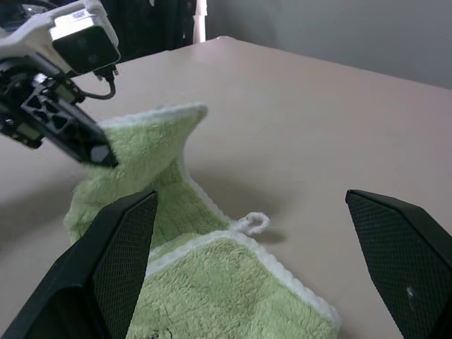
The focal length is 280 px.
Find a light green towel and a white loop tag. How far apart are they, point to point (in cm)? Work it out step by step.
Light green towel: at (214, 284), depth ≈ 17.2 cm
White loop tag: at (256, 222), depth ≈ 23.7 cm
Gap across the image ≈ 4.3 cm
Depth gap = 23.7 − 17.2 = 6.5 cm
Total distance = √(gap across the image² + depth gap²) = √(4.3² + 6.5²) = 7.8 cm
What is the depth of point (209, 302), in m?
0.164
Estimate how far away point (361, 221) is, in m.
0.093
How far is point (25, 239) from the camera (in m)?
0.238
